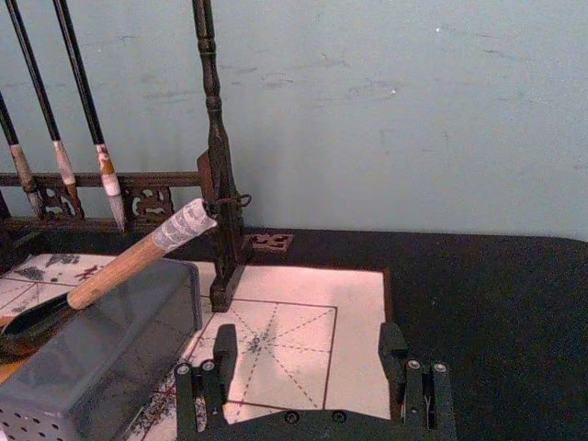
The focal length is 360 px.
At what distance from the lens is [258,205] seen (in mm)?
443

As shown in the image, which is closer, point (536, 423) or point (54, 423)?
point (54, 423)

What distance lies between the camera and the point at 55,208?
358 millimetres

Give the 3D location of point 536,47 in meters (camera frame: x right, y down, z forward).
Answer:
(0.217, -0.154, 0.318)

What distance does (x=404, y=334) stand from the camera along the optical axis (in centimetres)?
27.1

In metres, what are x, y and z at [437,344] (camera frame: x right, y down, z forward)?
(0.106, 0.089, 0.261)

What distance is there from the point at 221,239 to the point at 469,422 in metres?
0.22

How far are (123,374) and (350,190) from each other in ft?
0.96

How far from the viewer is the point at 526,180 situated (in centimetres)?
37.0

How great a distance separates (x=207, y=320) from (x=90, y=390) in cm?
12.9

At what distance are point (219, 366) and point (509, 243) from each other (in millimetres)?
353

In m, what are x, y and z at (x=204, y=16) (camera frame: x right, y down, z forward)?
(-0.062, -0.144, 0.253)

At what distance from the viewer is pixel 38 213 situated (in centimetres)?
33.7

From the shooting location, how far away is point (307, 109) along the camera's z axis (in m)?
0.38

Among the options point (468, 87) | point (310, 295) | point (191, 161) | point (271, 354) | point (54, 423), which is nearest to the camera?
point (54, 423)

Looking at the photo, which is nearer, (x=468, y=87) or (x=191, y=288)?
(x=191, y=288)

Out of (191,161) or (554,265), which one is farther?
(191,161)

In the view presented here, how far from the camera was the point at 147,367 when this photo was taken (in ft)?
0.72

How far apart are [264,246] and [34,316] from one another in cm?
22.4

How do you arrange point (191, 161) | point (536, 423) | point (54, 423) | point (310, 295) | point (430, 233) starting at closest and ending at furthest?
1. point (54, 423)
2. point (536, 423)
3. point (310, 295)
4. point (430, 233)
5. point (191, 161)

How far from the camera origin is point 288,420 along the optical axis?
10.1cm

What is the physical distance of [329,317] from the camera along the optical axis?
0.29 meters

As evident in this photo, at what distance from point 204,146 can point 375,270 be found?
0.787 ft
